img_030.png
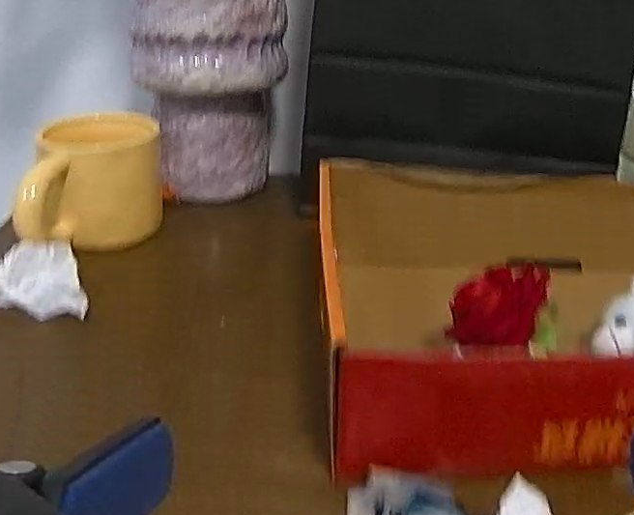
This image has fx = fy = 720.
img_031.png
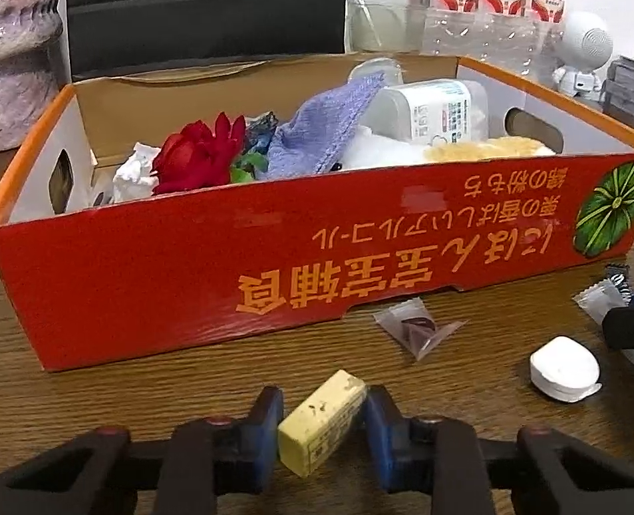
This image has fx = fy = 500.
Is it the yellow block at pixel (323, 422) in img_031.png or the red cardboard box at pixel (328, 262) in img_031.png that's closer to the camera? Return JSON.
{"value": "yellow block"}

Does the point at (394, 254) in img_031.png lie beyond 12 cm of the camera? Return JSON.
{"value": true}

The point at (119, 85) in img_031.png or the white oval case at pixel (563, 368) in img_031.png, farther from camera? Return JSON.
{"value": "point at (119, 85) in img_031.png"}

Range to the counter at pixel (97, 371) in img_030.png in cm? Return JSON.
{"value_cm": 37.2}

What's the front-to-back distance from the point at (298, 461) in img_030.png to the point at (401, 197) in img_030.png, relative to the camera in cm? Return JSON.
{"value_cm": 16.3}

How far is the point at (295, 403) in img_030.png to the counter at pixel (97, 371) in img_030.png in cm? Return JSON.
{"value_cm": 10.9}

